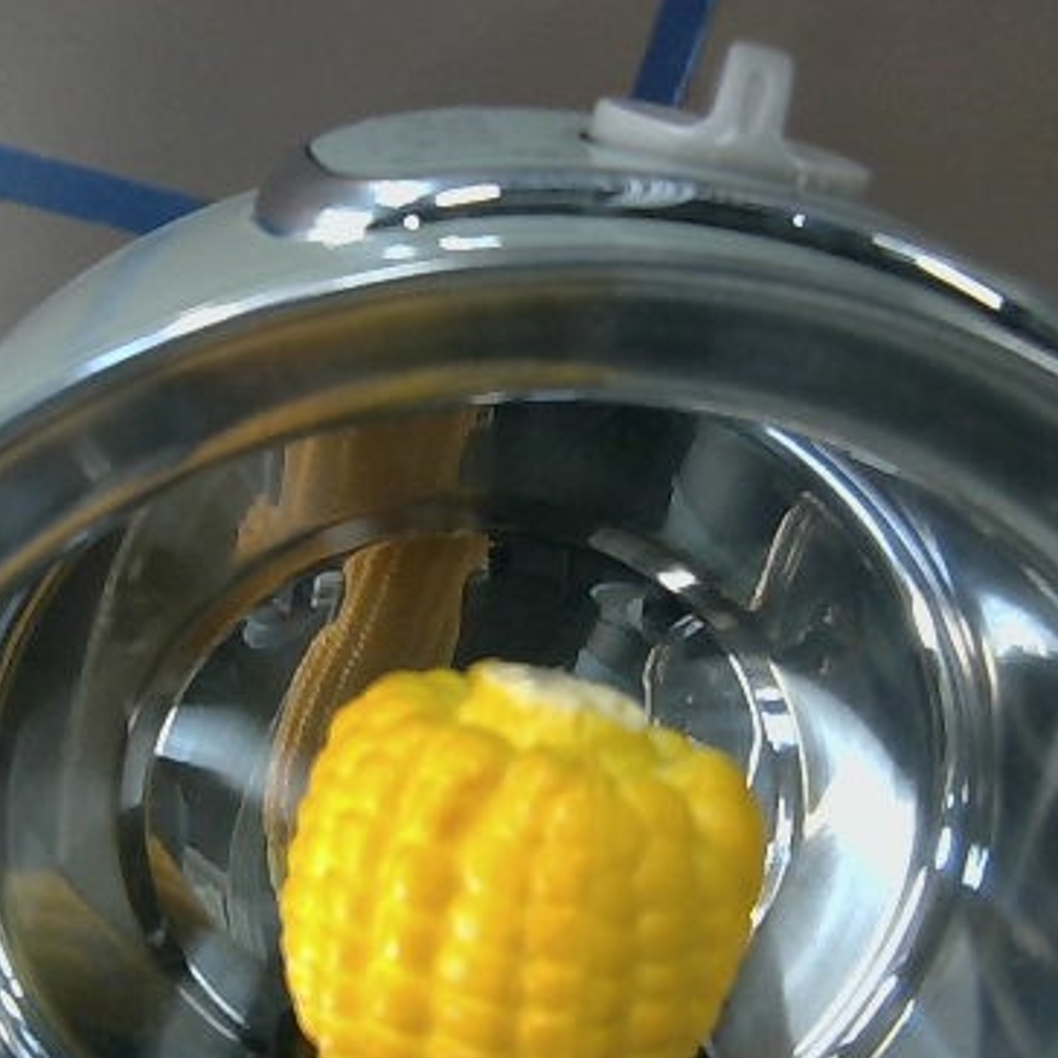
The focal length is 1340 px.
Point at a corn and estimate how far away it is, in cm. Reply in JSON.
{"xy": [524, 882], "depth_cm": 12.3}
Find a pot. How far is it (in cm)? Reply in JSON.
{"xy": [1, 786], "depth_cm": 22.3}
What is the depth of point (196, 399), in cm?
14.9
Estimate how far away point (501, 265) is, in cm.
14.6
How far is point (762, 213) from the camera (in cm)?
15.3
